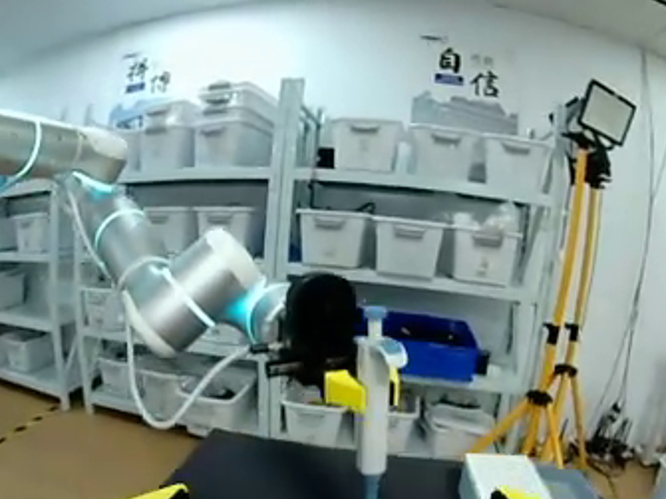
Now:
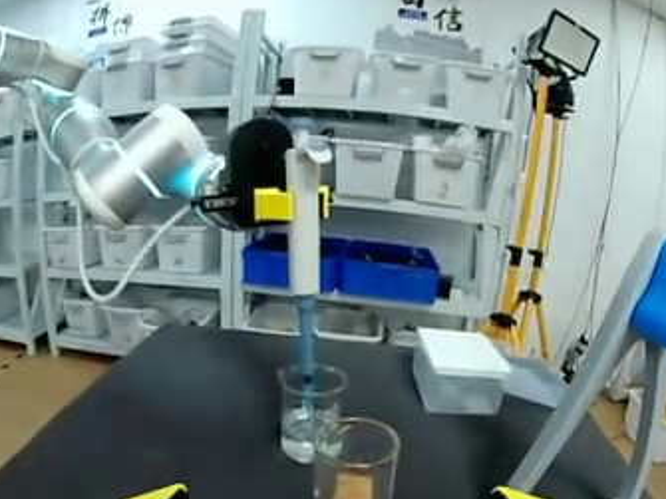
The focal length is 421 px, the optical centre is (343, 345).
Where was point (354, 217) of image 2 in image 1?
[394, 293]
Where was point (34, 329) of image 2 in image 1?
[69, 383]
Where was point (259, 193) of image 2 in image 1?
[329, 378]
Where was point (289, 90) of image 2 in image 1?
[329, 162]
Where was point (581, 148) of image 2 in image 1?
[616, 214]
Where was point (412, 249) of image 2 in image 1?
[449, 322]
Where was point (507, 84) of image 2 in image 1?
[545, 156]
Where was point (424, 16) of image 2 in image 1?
[460, 82]
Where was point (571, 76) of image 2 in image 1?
[608, 146]
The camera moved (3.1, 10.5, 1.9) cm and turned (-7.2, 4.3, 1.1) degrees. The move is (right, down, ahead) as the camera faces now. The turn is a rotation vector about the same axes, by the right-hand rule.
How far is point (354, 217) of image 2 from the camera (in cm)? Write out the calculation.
Match in image 1: (394, 293)
Lens distortion: small
With the camera's turn undone = (394, 293) rotated by (7.2, -4.3, -1.1) degrees = (361, 238)
Disparity in y = 238 - 217 = 21 px
Pixels from centre = 238 - 345 = -107 px
Depth = (focal length * move down - pixels from centre * move ahead) / disparity = (421 * 10.5 - (-107) * 1.9) / 21 = (4420.5 - (-203.3)) / 21 = 4623.8 / 21 = 220.2 cm
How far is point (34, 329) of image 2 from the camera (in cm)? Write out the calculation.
Match in image 1: (69, 383)
Lens distortion: too large to triangulate
Estimated depth ~ 208.8 cm
